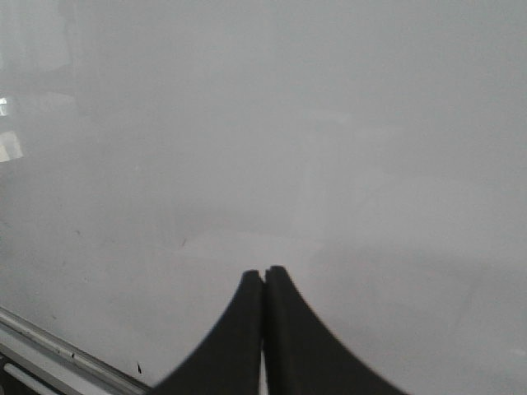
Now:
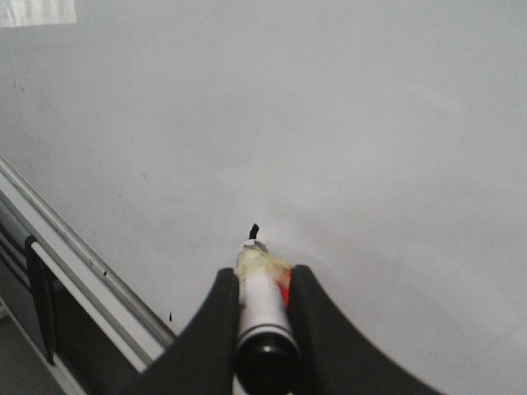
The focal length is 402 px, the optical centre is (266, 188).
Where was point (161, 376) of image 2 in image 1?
on the gripper
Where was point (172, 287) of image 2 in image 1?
[131, 332]
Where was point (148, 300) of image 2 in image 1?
[116, 361]
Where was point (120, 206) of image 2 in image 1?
[69, 275]
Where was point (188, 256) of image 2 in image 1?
[133, 291]
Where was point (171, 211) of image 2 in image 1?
[109, 254]
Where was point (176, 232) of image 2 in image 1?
[118, 273]
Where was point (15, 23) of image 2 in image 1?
out of view
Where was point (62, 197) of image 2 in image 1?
[19, 295]
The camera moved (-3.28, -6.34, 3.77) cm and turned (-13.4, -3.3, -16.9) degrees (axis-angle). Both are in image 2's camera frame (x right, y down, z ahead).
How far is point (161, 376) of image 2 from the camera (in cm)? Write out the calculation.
Match in image 1: it moves with the camera, so can't triangulate
Depth by eye ≈ 6.5 cm
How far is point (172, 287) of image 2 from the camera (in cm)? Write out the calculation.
Match in image 1: (131, 332)
Lens distortion: small
With the camera's turn undone = (131, 332) rotated by (13.4, 3.3, 16.9) degrees = (141, 193)
Disparity in y = 193 - 287 = -94 px
Pixels from centre = 193 - 188 = 5 px
Depth = (focal length * move down - pixels from centre * move ahead) / disparity = (402 * (-6.34) - 5 * 3.77) / (-94) = (-2548.68 - 18.85) / (-94) = -2567.53 / (-94) = 27.3 cm
